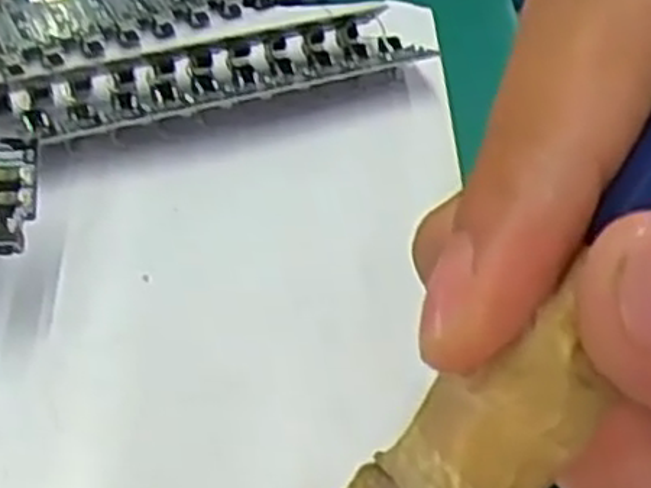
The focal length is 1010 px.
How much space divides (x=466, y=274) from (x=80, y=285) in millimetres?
130

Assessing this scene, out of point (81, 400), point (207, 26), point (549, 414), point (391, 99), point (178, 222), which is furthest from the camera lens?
point (207, 26)

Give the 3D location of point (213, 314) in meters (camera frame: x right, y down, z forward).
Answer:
(-0.024, 0.016, 0.222)

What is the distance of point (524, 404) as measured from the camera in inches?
4.49

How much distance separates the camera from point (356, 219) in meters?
0.245

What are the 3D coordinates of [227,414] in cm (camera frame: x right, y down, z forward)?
(-1.9, 3.4, 20.0)

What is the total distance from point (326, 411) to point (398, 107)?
0.104m

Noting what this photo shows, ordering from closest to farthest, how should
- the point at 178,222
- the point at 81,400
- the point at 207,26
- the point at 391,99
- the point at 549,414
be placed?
the point at 549,414 → the point at 81,400 → the point at 178,222 → the point at 391,99 → the point at 207,26

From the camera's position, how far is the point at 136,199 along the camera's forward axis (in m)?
0.245

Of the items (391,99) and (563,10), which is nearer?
(563,10)

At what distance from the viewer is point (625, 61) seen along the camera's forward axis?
0.121m

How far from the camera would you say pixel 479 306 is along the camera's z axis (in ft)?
0.368

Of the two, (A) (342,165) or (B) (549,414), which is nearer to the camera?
(B) (549,414)

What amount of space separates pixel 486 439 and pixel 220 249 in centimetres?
12.9

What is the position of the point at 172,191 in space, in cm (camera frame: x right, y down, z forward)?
(-3.7, -1.3, 24.7)

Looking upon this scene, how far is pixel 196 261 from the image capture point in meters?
0.232

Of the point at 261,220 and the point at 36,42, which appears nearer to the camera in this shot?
the point at 261,220

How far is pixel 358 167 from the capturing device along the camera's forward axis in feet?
0.841

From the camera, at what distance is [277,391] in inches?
8.04

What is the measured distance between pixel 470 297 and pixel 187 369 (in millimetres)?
107

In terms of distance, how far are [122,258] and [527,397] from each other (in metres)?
0.136

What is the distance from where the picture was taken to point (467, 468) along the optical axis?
11.4 cm
